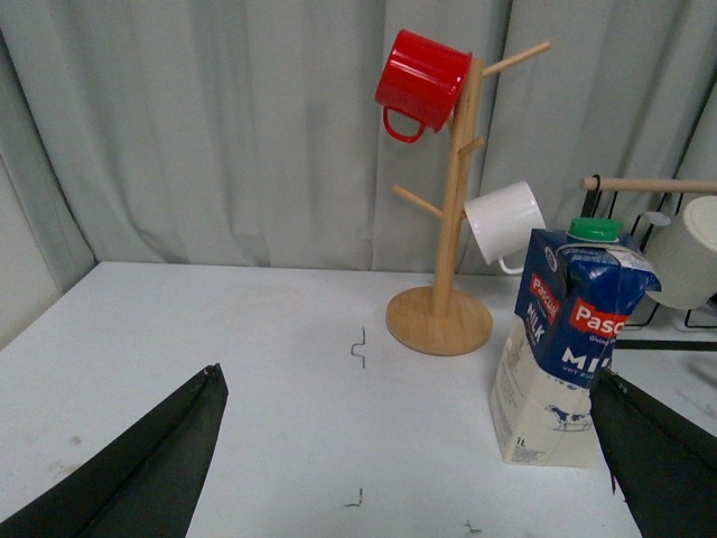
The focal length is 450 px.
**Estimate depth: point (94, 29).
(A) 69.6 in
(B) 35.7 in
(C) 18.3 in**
C

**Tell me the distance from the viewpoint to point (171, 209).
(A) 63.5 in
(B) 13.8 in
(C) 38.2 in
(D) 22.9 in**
D

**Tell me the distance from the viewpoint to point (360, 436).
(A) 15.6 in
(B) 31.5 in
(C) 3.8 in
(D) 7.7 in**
A

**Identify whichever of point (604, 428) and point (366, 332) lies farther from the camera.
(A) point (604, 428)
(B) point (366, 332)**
B

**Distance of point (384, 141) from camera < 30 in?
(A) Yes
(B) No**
A

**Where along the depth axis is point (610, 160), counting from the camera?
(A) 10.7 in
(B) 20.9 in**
B

